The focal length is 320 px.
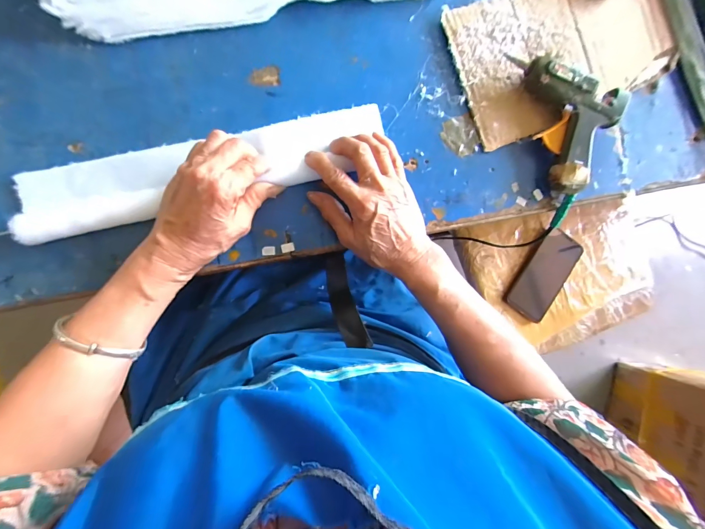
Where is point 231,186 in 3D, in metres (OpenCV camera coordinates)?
(-0.096, -0.062, 0.251)

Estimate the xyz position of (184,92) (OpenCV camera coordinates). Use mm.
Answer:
(-159, -163, 301)

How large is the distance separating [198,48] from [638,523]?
45.8cm

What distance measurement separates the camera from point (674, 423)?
2.850ft

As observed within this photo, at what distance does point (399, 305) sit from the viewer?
1.294 ft

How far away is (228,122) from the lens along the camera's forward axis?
0.307 metres

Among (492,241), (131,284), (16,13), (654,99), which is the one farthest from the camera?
(492,241)

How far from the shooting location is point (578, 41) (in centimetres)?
34.9

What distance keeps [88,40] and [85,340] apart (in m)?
0.264

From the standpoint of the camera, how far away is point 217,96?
0.307 m

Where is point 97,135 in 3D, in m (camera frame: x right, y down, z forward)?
(-0.232, -0.117, 0.290)

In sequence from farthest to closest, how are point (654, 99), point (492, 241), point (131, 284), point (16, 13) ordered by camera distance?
point (492, 241) → point (654, 99) → point (16, 13) → point (131, 284)

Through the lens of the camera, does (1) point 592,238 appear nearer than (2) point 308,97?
No

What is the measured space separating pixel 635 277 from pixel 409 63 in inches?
24.30

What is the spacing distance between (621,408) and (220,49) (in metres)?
1.466

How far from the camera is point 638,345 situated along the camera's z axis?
3.818ft

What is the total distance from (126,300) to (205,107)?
0.190 m

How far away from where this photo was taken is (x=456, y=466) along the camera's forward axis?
0.536ft

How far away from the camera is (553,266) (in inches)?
22.92

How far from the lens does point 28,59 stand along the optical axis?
0.278 metres

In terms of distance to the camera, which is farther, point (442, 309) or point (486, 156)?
point (486, 156)

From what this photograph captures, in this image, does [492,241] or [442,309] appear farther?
[492,241]

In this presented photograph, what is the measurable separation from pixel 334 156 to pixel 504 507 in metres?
0.282
